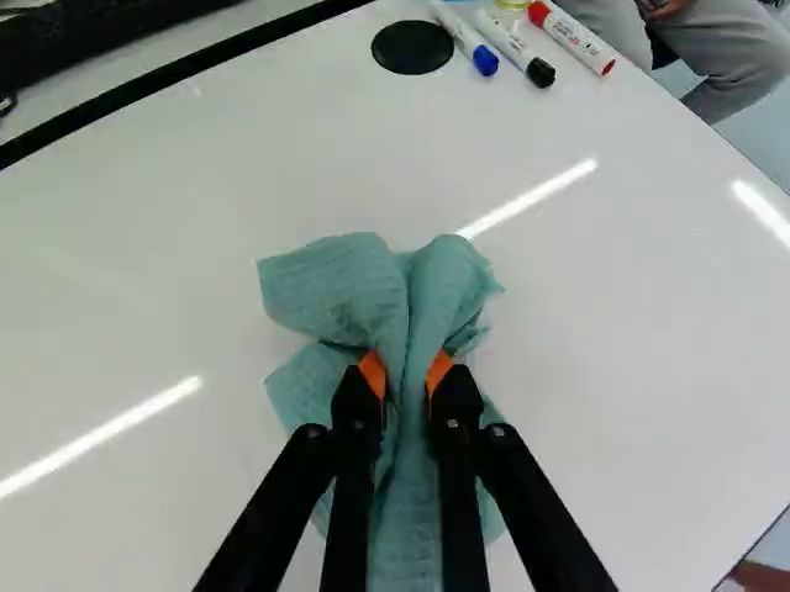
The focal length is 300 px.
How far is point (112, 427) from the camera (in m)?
0.20
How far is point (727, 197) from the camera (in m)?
0.25
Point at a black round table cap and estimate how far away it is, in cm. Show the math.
Pixel: (410, 46)
Edges: (372, 47), (453, 47)
Size in the image = 453 - 372 = 81 px
Physical size: about 8.8 cm
Distance = focal length * physical size / size in the image = 300 * 8.8 / 81 = 32.6 cm
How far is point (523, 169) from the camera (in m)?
0.27
